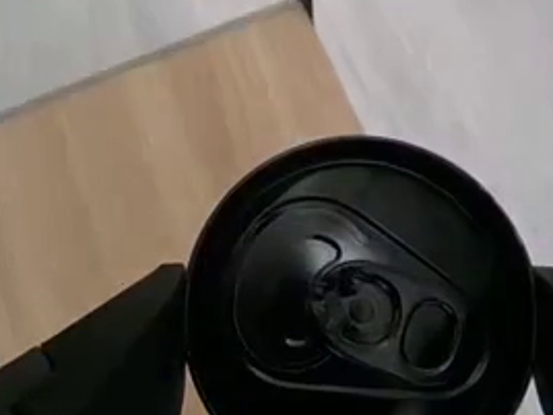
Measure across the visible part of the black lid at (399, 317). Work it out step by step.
Actual span ≈ 4.9 cm
Edges: (188, 317), (533, 317)
Span in pixels = 533 − 188 = 345 px
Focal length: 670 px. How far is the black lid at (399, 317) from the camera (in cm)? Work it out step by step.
Distance from the camera = focal length × actual span ÷ span in pixels = 670 × 4.9 ÷ 345 = 9.5 cm
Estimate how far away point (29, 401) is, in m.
0.063
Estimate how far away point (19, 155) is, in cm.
26.9
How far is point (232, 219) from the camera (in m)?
0.098
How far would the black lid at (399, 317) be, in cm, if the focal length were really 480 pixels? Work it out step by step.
Distance from the camera = focal length × actual span ÷ span in pixels = 480 × 4.9 ÷ 345 = 6.8 cm
